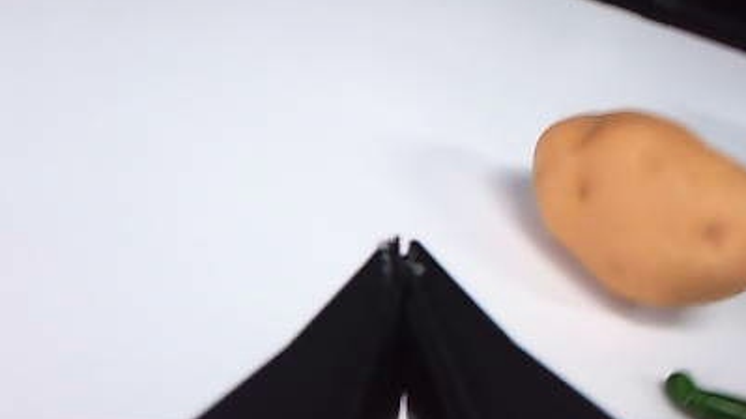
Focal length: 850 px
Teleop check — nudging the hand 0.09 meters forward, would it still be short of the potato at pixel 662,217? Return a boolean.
True
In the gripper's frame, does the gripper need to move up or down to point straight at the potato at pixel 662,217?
Down
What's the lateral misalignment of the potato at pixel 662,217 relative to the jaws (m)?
0.090 meters right
